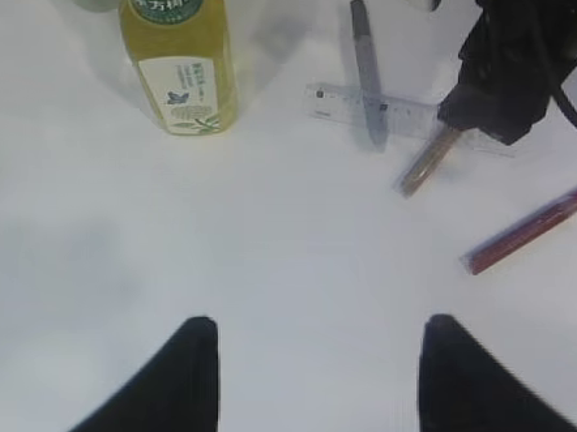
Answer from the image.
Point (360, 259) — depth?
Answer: 0.474 meters
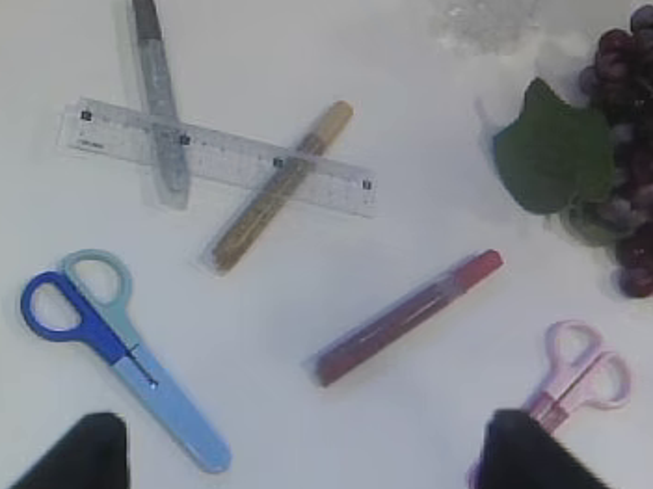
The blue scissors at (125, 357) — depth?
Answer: 0.414 meters
